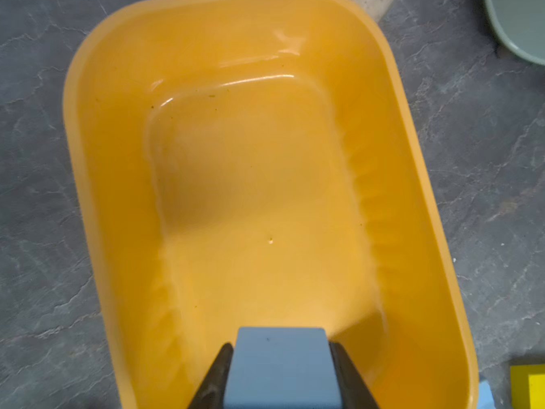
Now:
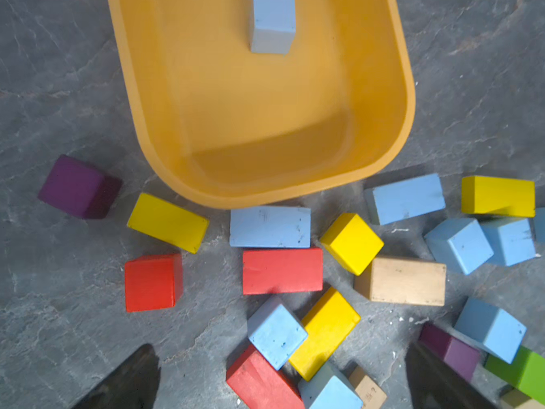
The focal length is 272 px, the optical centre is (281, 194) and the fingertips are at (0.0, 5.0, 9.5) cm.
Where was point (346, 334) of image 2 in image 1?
out of view
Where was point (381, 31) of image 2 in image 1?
[428, 272]
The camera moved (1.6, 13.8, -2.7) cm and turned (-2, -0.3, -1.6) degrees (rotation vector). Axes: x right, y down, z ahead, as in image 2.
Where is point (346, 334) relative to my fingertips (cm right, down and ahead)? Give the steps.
In image 1: out of view, so can't triangulate
Estimated depth ≈ 20.5 cm
Right of the camera ≈ 4.9 cm
Down from the camera ≈ 9.9 cm
Offset = (right, down, depth) − fingertips = (4.9, 9.9, 20.5) − (0.0, 5.0, 9.5) = (4.9, 4.9, 11.0) cm
Between the fingers? no
